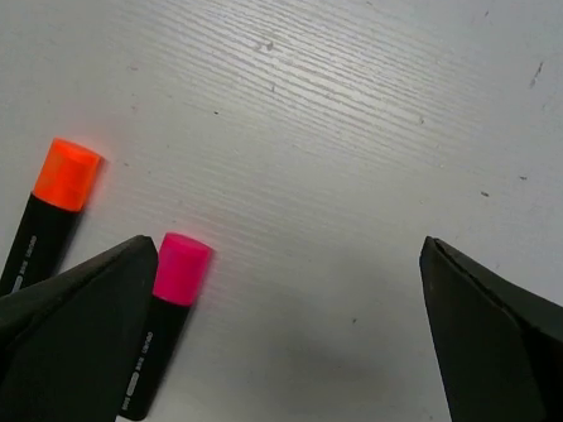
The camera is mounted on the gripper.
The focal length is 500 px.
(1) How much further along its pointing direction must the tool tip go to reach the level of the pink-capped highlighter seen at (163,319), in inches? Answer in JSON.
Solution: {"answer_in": 1.2}
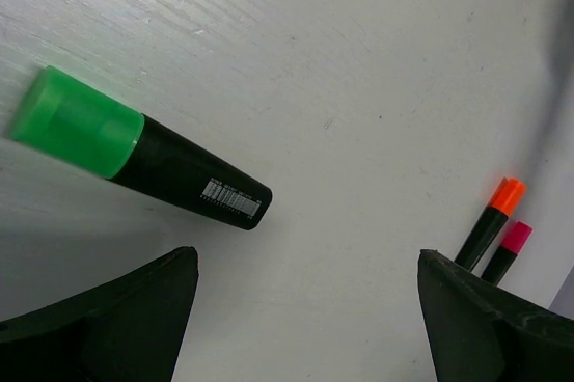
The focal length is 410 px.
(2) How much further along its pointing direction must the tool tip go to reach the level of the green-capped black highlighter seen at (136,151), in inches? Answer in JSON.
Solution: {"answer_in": 1.0}
